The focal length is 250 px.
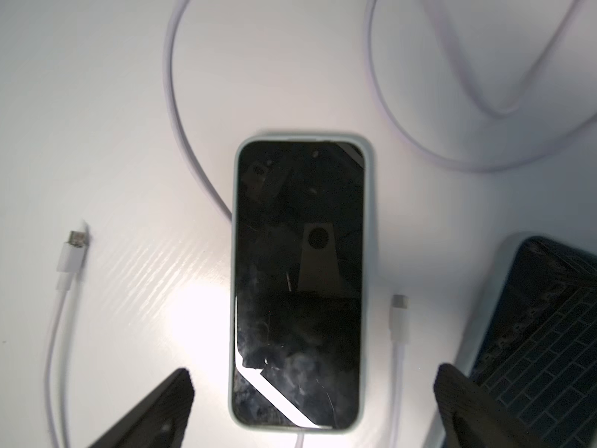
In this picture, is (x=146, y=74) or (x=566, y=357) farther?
(x=146, y=74)

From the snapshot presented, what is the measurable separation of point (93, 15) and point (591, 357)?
330mm

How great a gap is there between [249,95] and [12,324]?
0.195 meters

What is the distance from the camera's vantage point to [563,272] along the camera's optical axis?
0.129m

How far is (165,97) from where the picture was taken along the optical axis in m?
0.154

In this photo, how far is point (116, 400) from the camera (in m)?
0.152

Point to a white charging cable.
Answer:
(299, 440)

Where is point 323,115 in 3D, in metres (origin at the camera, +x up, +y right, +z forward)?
(0.059, 0.015, 0.149)

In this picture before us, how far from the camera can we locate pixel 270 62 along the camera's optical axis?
152 mm

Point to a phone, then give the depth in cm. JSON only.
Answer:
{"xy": [298, 283], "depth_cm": 14.2}

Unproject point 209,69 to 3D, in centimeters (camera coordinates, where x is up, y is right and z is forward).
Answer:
(8.6, -5.3, 15.3)

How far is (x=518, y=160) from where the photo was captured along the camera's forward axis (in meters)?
0.141

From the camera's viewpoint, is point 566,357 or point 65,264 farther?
point 65,264

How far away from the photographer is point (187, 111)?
153 millimetres

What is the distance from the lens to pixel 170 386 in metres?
0.081

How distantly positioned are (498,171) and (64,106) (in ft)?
0.848

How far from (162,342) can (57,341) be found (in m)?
0.066

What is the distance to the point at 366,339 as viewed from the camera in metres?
0.142
